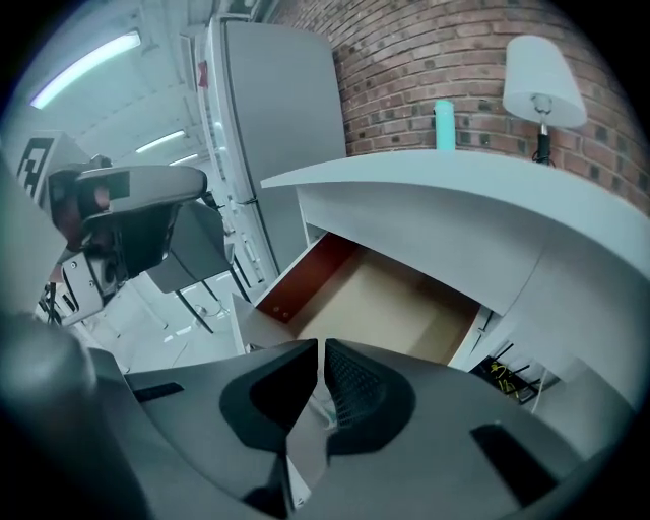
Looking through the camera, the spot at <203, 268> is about 59 cm away.
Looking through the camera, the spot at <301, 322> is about 31 cm away.
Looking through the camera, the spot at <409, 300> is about 24 cm away.
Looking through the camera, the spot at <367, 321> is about 26 cm away.
